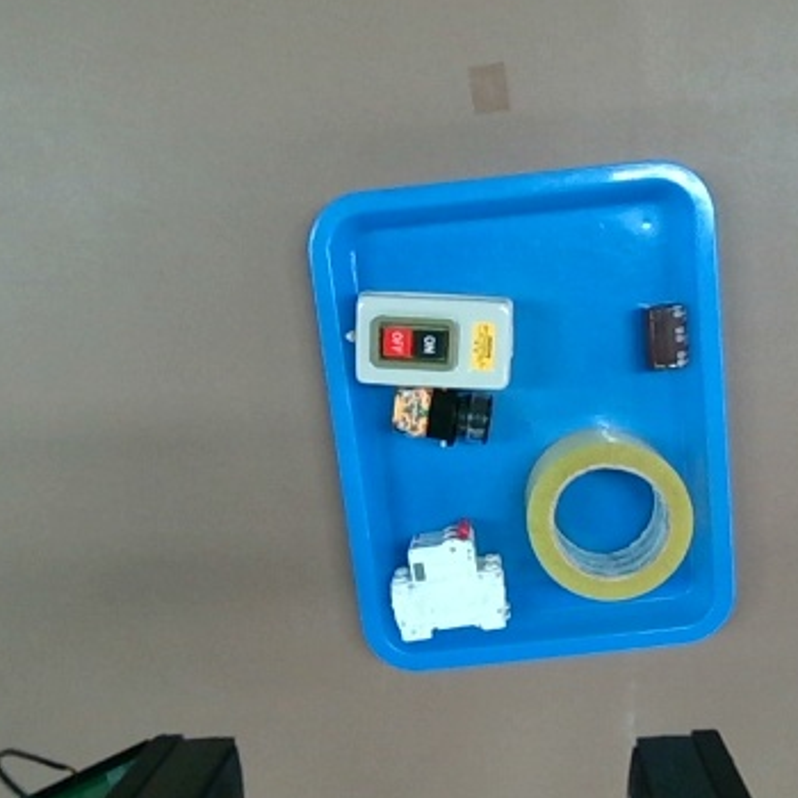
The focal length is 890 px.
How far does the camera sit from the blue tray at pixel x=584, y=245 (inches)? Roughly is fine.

The camera is 24 inches from the blue tray at pixel x=584, y=245.

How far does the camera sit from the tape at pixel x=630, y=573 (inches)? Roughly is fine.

The camera is 24 inches from the tape at pixel x=630, y=573.

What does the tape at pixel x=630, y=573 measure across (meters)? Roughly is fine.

Just about 0.12 meters.

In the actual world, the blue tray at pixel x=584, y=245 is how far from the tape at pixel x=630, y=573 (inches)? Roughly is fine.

Just about 9 inches.

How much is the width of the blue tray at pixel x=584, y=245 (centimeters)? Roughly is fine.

26 centimeters wide.

